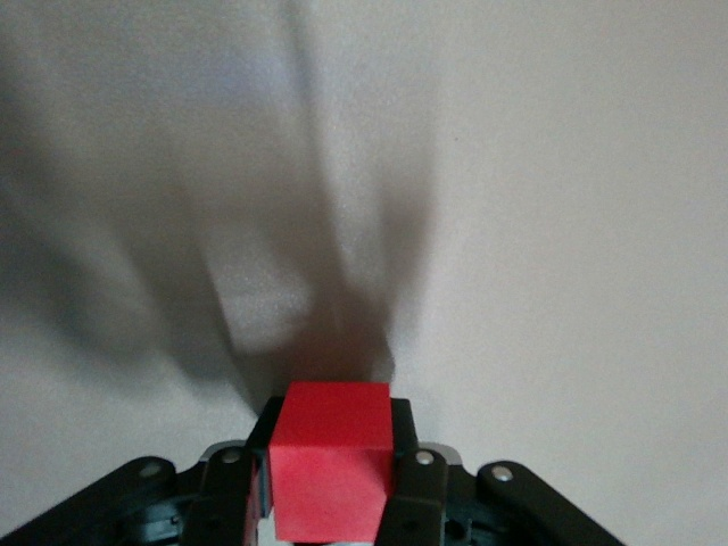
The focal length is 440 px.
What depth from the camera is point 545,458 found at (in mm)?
205

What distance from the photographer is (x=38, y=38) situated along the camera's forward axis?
9.4 centimetres

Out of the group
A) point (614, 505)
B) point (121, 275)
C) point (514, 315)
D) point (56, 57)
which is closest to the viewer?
point (56, 57)

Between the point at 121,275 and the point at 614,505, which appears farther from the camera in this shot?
the point at 614,505

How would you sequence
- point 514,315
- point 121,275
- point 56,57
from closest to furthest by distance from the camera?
point 56,57 → point 121,275 → point 514,315

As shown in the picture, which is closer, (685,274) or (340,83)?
(340,83)

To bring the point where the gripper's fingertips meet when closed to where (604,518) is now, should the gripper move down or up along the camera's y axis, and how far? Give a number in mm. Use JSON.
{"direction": "down", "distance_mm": 71}

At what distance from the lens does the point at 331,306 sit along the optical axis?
0.142 meters

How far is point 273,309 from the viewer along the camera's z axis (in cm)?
13.8

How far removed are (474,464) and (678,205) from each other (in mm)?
132

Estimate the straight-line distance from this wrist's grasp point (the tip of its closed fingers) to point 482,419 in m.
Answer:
0.061

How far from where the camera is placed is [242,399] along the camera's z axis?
0.496ft

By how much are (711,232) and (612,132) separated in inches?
2.60

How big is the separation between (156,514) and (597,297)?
15.8 centimetres

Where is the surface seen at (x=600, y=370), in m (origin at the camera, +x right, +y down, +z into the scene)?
(0.098, 0.039, 0.185)

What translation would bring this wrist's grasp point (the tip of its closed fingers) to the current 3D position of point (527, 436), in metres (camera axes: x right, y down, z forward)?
(0.081, 0.008, 0.030)

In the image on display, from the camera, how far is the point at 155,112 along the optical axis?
106 mm

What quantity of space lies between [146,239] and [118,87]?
38 millimetres

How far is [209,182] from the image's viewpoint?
4.56 inches

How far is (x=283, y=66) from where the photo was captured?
0.107 m

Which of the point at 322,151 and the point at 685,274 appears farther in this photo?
the point at 685,274

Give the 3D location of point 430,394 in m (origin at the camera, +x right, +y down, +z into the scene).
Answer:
(0.024, 0.045, 0.170)

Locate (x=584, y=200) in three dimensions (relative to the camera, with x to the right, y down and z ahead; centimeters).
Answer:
(7.1, -2.5, 14.4)

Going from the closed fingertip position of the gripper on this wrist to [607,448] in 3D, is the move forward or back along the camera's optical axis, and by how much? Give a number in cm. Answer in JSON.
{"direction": "forward", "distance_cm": 4.7}

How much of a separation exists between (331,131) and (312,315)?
5.7 centimetres

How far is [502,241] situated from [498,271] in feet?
0.036

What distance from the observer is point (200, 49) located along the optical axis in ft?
0.333
